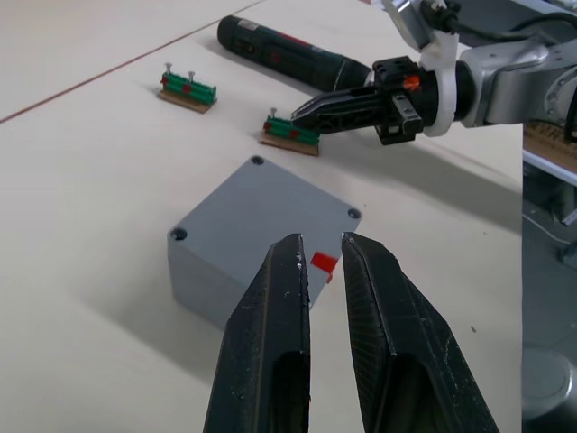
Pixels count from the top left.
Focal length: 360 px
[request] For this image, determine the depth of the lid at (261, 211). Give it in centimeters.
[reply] Its depth is about 17.6 centimeters.
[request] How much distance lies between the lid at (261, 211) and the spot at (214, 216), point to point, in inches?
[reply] 0.9 inches or so.
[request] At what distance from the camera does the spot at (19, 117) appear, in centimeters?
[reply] The camera is 25.4 centimeters from the spot at (19, 117).
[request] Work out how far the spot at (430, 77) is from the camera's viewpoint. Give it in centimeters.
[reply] Its depth is about 26.7 centimeters.
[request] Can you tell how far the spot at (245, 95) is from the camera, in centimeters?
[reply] I'd say 33.6 centimeters.
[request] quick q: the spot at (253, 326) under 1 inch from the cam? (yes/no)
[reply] no
